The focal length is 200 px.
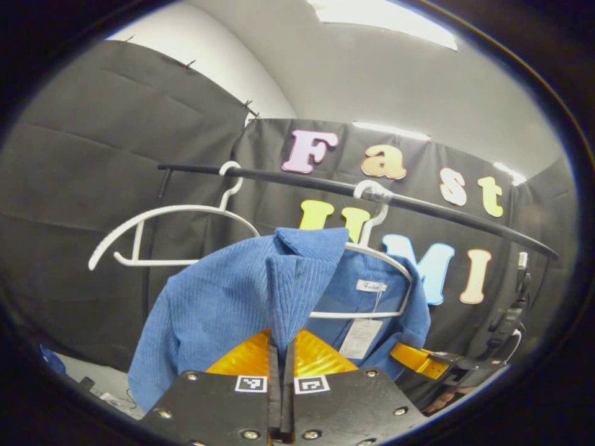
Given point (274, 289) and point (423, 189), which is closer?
point (274, 289)

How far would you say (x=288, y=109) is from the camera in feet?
8.047

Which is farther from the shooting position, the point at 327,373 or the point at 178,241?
the point at 178,241

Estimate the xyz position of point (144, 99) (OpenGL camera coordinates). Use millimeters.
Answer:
(-695, 688, -533)

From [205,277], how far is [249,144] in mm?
1326

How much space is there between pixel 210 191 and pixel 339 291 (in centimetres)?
110.6

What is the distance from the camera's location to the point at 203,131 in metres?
0.974

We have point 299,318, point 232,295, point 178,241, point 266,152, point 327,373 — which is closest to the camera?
point 327,373

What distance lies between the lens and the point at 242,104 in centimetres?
122.6

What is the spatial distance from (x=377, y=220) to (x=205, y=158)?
1.120m

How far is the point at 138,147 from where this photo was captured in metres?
0.616

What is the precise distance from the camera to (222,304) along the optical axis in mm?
165

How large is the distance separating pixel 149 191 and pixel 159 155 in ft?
0.707

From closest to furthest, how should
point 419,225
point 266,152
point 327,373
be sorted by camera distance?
point 327,373 → point 419,225 → point 266,152

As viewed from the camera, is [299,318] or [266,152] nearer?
[299,318]

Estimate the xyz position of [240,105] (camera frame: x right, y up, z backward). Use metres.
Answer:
(-0.401, 1.019, -1.207)

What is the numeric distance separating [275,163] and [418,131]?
250.0 cm

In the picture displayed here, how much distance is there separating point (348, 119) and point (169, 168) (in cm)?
307.6

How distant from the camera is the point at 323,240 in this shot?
191 millimetres

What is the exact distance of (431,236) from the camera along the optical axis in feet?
2.331

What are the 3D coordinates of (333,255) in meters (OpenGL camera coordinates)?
(0.033, -0.033, -0.176)

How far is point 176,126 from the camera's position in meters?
0.787

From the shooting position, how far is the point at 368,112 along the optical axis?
2301mm
